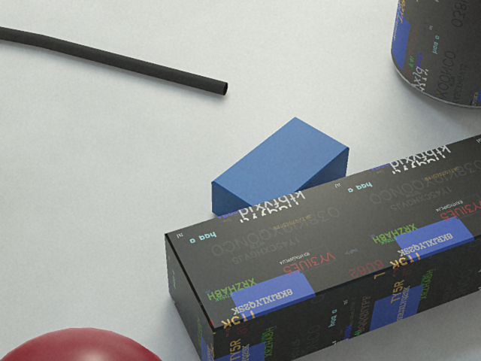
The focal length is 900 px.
Input: Report the depth value at the spot at column 173, row 318. Answer in millimetres. A rough figure will do.
Output: 329
Input: The block @ column 280, row 168 from the spot at column 35, row 112, distance? Answer in millimetres. A rough figure will do.
Output: 123
Input: Determine whether the spot at column 325, row 25 is positioned at a distance of less than 200 mm from the camera. Write 1 for yes and 0 for no.
Output: 0
